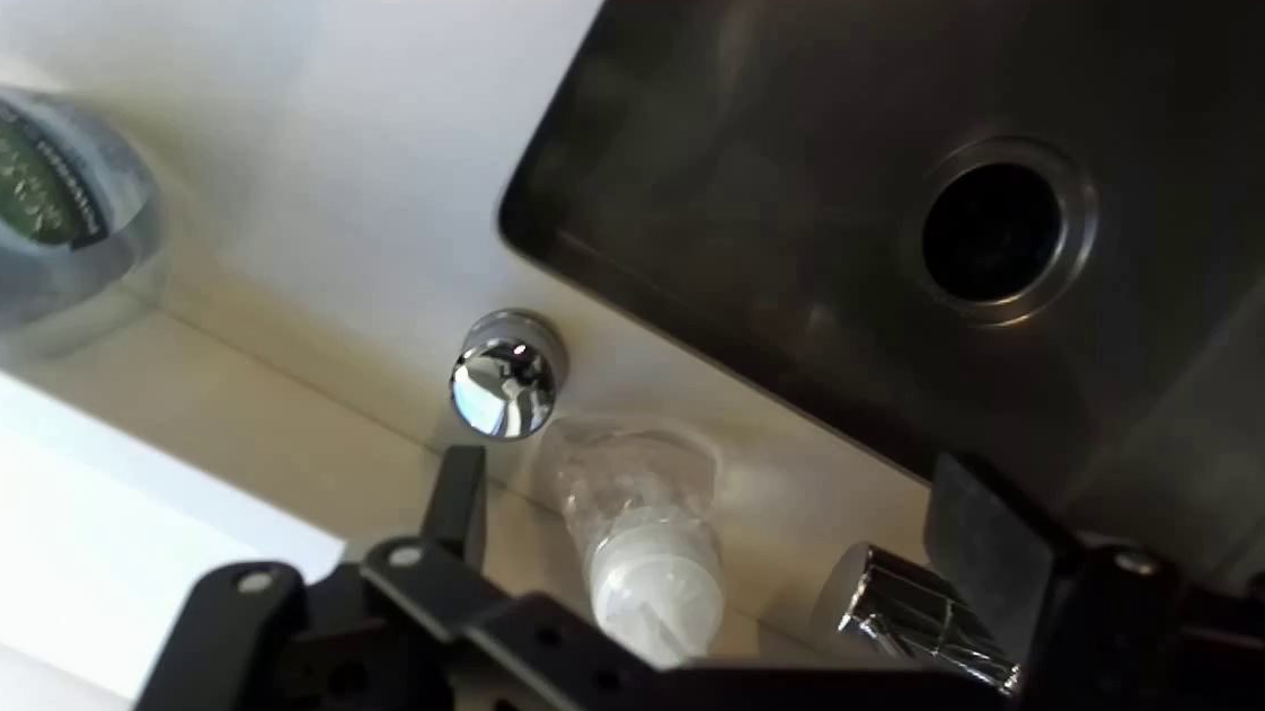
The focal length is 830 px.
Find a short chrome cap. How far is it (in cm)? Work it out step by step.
Position in the image: (505, 380)
Endpoints: (458, 356), (558, 393)
Span in pixels = √((558 − 458)² + (393 − 356)²) = 107 px
Real span ≈ 4.0 cm
Distance from the camera = focal length × real span / span in pixels = 830 × 4.0 / 107 = 31.0 cm
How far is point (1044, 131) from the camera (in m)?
0.497
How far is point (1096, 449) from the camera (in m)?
0.562
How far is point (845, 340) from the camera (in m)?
0.538
